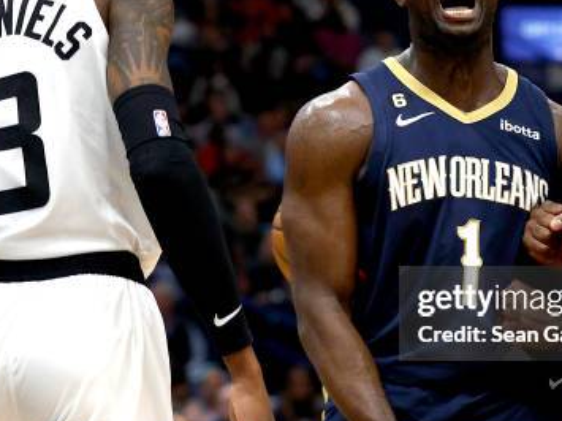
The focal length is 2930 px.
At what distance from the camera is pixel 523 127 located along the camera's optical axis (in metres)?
8.98

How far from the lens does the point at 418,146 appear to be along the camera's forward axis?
8.79 m

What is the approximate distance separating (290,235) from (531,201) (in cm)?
73

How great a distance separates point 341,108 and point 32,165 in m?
2.59

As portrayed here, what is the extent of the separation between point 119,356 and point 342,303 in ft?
8.44

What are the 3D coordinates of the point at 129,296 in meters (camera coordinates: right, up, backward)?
(-0.34, -0.19, -6.49)

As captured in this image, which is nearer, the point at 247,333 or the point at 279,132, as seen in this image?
the point at 247,333

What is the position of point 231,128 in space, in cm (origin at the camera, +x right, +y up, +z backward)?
(-50, 82, -2963)

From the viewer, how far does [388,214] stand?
8.75 meters

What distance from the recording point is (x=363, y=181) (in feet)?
29.0

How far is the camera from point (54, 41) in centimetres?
658

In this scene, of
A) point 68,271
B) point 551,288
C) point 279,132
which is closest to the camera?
point 68,271

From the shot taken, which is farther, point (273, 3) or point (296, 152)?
point (273, 3)

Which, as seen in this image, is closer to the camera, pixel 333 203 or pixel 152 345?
pixel 152 345

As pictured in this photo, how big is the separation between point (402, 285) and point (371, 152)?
417 mm

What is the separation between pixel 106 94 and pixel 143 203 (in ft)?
1.42

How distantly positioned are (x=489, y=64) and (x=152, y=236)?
2618 mm

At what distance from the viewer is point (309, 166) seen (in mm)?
8788

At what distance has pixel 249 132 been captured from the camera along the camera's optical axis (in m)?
30.0

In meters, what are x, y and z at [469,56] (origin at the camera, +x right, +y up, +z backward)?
(0.58, 0.48, -9.05)

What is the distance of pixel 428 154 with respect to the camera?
878 cm

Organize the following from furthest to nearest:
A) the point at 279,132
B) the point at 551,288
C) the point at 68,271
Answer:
the point at 279,132 → the point at 551,288 → the point at 68,271

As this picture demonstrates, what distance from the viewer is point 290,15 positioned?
32935 millimetres
